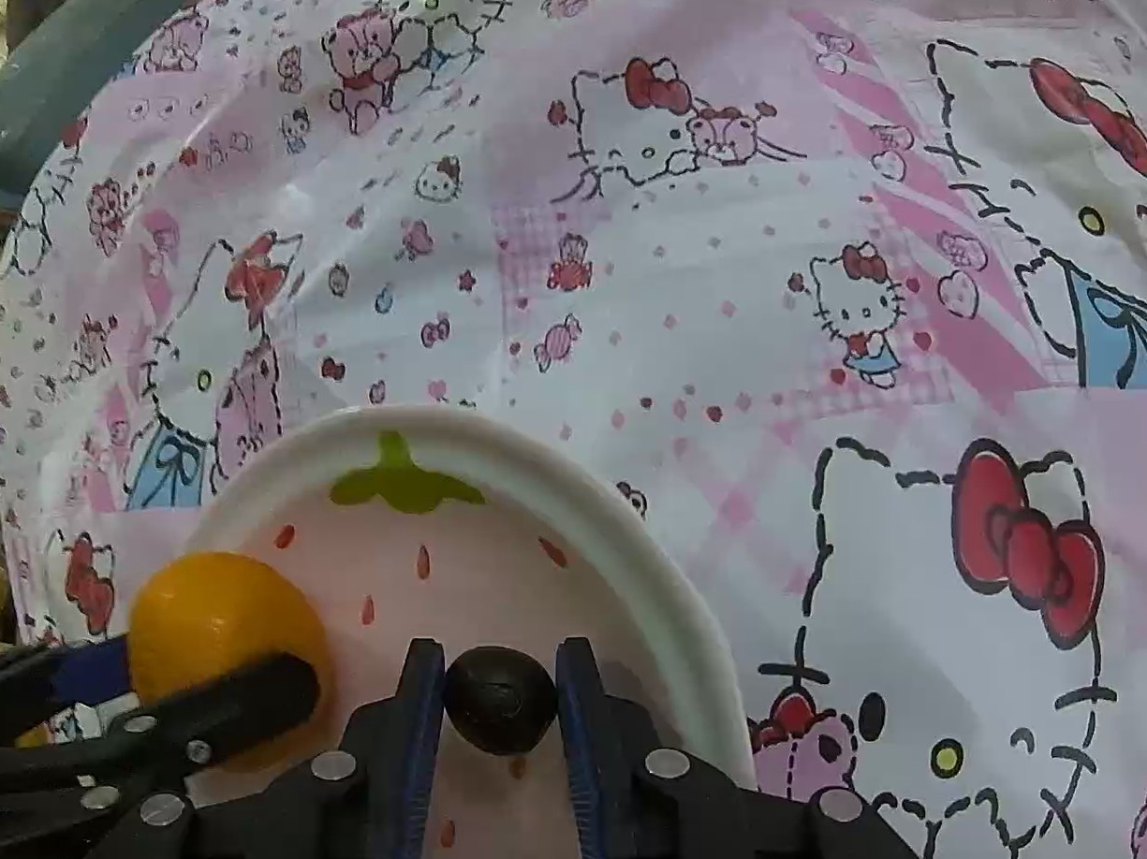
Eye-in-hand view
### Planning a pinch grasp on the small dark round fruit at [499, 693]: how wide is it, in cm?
2.4 centimeters

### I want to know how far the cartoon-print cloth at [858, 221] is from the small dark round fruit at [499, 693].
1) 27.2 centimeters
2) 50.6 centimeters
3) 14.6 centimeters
3

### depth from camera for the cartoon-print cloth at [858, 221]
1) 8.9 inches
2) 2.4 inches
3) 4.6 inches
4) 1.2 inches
3

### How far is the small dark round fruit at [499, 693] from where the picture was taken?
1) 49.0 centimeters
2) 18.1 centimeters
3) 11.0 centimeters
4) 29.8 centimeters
3

